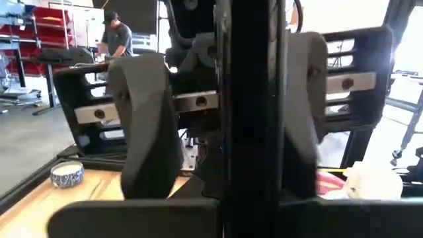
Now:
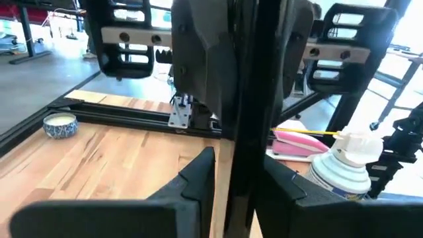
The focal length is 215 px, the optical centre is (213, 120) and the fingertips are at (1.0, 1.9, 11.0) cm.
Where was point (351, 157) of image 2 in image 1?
[365, 195]
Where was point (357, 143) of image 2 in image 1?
[370, 180]
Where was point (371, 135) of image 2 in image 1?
[386, 171]
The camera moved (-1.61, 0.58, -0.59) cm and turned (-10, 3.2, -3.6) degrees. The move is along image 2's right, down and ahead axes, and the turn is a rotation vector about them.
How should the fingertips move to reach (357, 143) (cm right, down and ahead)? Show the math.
Same point in image 1: (370, 180)
Lens distortion: small
With the camera's turn undone = (370, 180) rotated by (10, -3.2, 3.6) degrees = (345, 148)
Shift in x = 345 − 357 = -12 px
Pixels from centre = 345 − 213 = 132 px
Depth = (focal length × move right − pixels from centre × move ahead) ÷ shift = (215 × (-1.61) − 132 × (-0.59)) ÷ (-12) = (-346.15 − (-77.88)) ÷ (-12) = -268.27 ÷ (-12) = 22.4 cm
Right of the camera ≈ 15.2 cm
Down from the camera ≈ 2.4 cm
From the fingertips = (right, down, depth) − fingertips = (15.2, 2.4, 22.4) − (1.0, 1.9, 11.0) = (14.2, 0.5, 11.4) cm
If I closed now, would that point be between the fingertips? no
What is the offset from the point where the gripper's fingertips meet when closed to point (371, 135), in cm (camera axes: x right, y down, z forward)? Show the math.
Same point in image 1: (386, 171)
Lens distortion: small
With the camera's turn undone = (386, 171) rotated by (10, -3.2, 3.6) degrees = (360, 141)
Shift in x = 360 − 371 = -11 px
Pixels from centre = 360 − 213 = 147 px
Depth = (focal length × move right − pixels from centre × move ahead) ÷ shift = (215 × (-1.61) − 147 × (-0.59)) ÷ (-11) = (-346.15 − (-86.73)) ÷ (-11) = -259.42 ÷ (-11) = 23.6 cm
Right of the camera ≈ 17.6 cm
Down from the camera ≈ 1.7 cm
From the fingertips = (right, down, depth) − fingertips = (17.6, 1.7, 23.6) − (1.0, 1.9, 11.0) = (16.6, -0.2, 12.6) cm
If I closed now, would that point be between the fingertips? no
